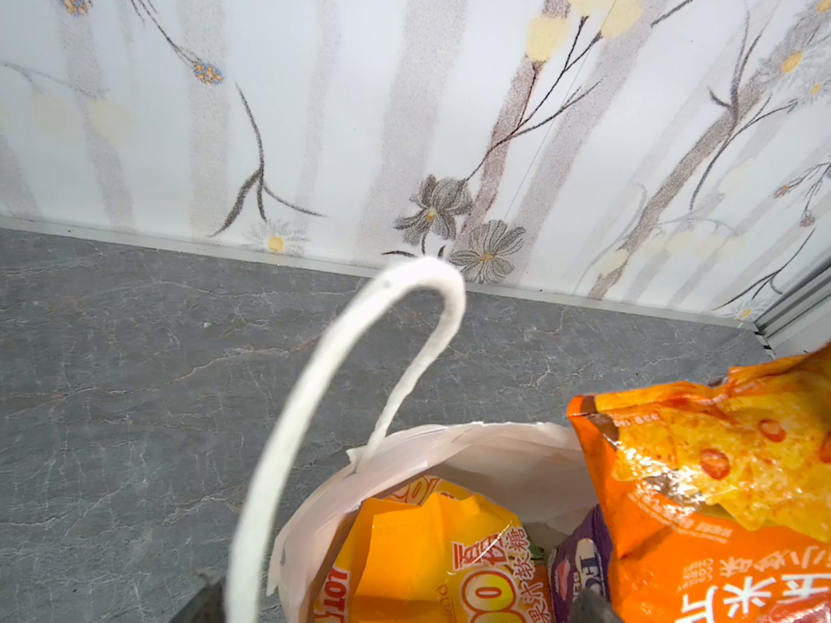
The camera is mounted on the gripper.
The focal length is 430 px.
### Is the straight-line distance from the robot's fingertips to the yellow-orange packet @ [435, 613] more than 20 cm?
Nope

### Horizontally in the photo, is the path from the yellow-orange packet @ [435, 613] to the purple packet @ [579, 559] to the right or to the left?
right

